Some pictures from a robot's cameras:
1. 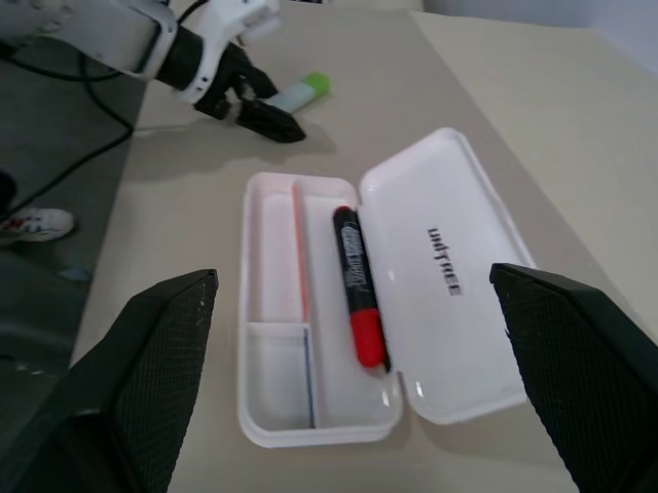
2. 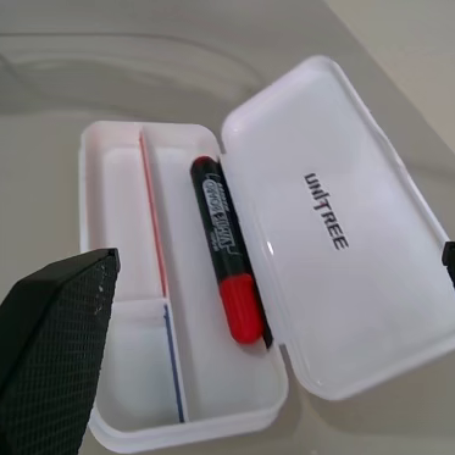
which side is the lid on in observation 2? right
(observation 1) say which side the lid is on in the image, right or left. right
